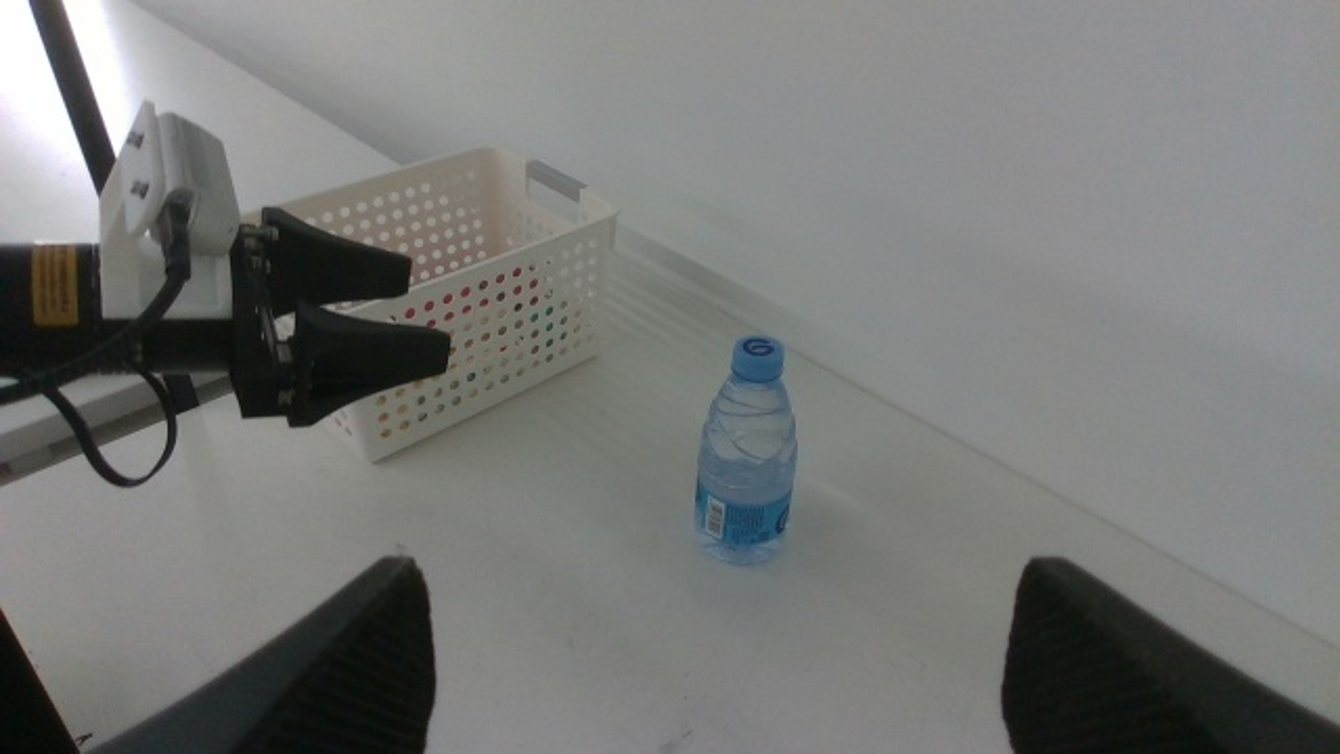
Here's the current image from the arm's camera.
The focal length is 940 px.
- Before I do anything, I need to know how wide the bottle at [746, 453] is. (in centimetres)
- 5.9 centimetres
